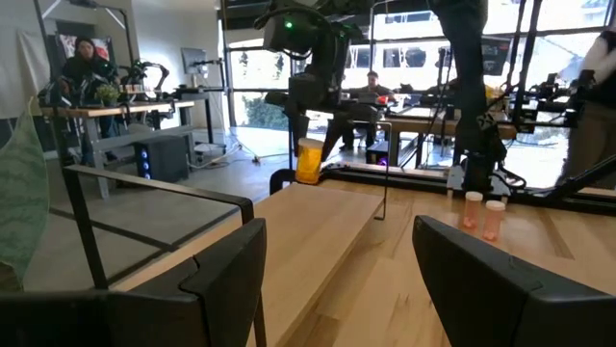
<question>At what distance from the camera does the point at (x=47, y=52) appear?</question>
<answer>2.825 m</answer>
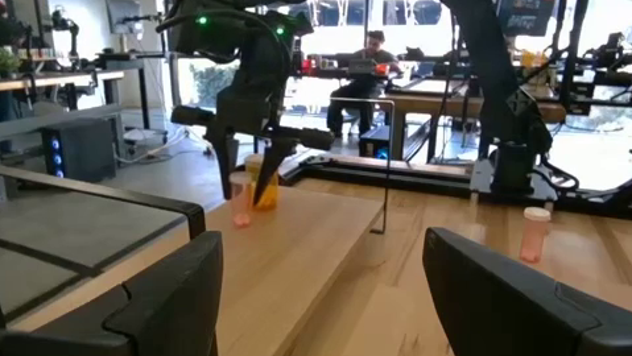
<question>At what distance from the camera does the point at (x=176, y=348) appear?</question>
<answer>0.072 m</answer>
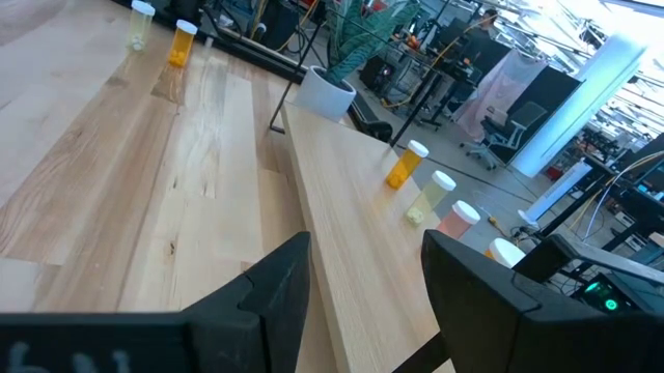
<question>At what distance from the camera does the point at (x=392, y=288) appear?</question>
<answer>0.267 m</answer>
